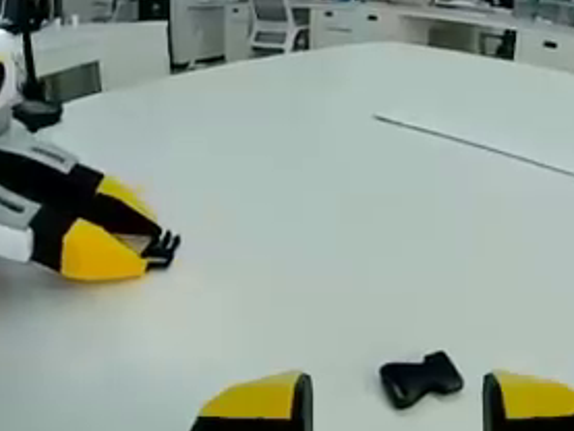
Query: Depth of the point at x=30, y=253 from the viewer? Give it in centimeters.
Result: About 21 cm.
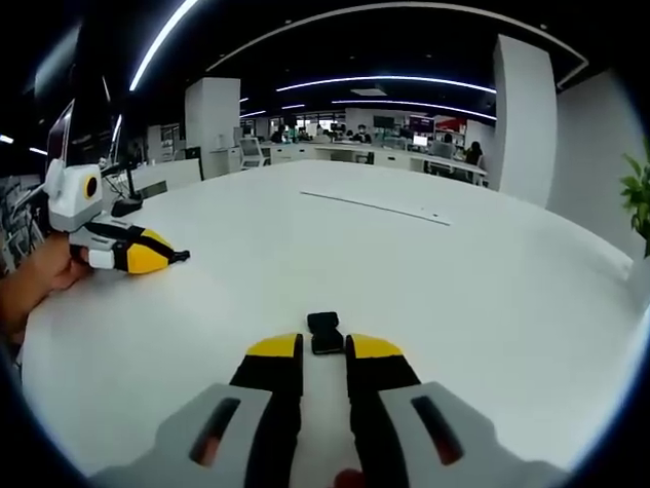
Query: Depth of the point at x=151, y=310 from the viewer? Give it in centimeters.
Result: About 14 cm.
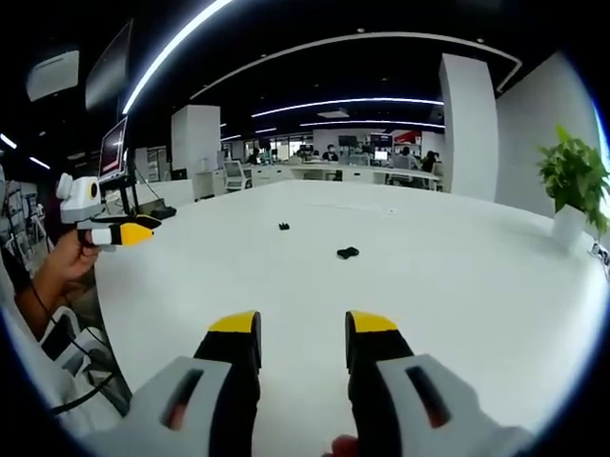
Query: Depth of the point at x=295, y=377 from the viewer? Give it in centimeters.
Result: About 12 cm.
